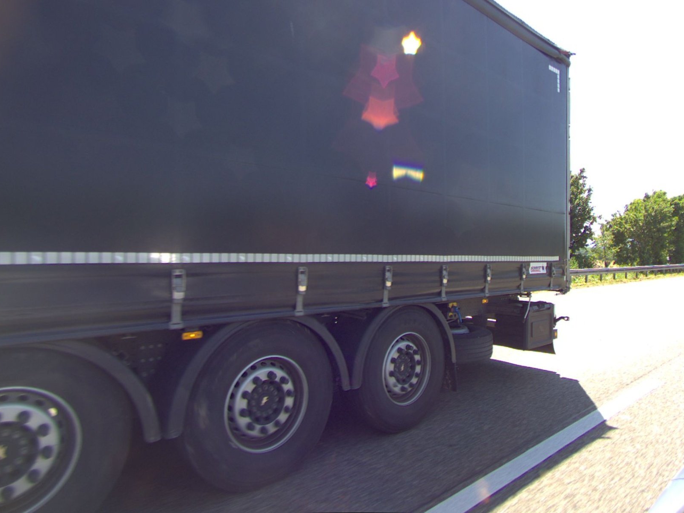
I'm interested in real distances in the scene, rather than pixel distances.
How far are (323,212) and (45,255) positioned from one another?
1.56 meters

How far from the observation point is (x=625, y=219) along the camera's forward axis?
38489 mm

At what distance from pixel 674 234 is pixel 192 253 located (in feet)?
168

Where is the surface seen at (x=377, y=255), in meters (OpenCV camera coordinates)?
(0.26, 0.00, 3.08)

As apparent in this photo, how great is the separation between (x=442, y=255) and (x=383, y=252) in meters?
0.67

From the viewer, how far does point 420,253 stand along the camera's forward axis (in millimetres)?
3388

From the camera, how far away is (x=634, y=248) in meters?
39.2

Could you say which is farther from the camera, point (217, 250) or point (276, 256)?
point (276, 256)

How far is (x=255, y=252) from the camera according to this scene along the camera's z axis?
2.48 metres

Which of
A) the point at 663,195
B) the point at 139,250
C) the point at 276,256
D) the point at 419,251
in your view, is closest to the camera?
the point at 139,250

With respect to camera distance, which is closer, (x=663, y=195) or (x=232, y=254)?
(x=232, y=254)

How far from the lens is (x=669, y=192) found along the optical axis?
137 feet

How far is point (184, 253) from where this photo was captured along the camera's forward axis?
2229 millimetres

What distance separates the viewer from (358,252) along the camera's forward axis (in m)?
2.97

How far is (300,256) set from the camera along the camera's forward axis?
2.66 metres

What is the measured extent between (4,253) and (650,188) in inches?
2097

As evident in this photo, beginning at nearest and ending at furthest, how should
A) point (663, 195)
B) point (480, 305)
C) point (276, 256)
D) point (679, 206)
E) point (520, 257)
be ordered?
point (276, 256)
point (520, 257)
point (480, 305)
point (679, 206)
point (663, 195)

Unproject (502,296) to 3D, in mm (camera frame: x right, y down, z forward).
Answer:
(2050, 494, 5333)

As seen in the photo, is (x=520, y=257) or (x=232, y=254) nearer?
(x=232, y=254)

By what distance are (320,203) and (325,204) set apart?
0.05 m

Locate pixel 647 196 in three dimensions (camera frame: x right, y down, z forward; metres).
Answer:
(29.12, -5.48, 39.23)

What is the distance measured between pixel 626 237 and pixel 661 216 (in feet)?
11.1

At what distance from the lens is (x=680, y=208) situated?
4511cm
